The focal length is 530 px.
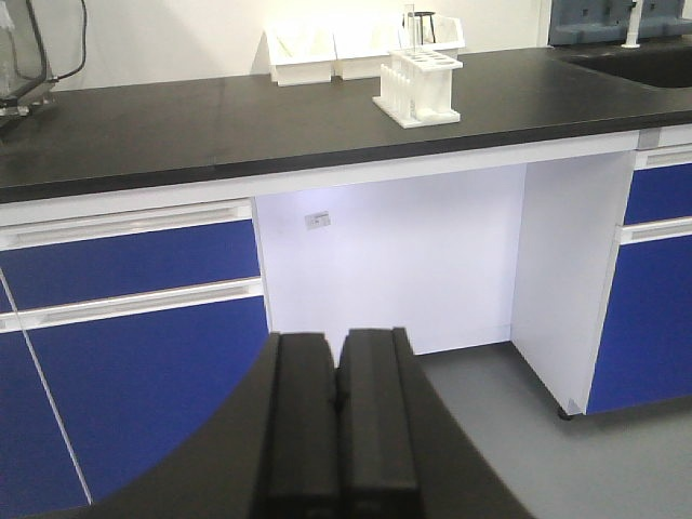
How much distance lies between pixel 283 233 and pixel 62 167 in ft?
1.809

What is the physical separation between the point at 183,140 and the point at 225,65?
0.607 m

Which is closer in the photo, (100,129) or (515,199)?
(100,129)

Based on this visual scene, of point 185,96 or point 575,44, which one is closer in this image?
point 185,96

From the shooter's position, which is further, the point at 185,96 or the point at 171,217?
the point at 185,96

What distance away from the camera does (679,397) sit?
1.225 metres

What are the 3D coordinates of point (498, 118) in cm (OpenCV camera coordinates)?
(28.3, -20.4, 92.2)

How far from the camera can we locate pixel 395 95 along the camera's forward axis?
99.6 cm

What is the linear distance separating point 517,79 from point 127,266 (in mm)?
893

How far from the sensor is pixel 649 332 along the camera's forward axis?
1120 millimetres

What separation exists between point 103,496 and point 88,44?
1.076 meters

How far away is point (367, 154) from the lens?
835 millimetres

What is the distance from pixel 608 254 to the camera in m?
1.042

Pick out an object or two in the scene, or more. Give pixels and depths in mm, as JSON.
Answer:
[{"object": "rack", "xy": [416, 87], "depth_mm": 917}, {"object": "blue drawers", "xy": [130, 265], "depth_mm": 875}]

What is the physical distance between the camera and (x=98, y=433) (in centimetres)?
100.3

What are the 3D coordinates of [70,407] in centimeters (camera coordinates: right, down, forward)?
(-47.5, 30.7, 96.9)

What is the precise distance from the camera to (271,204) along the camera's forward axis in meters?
1.250

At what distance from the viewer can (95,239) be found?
84.6 cm
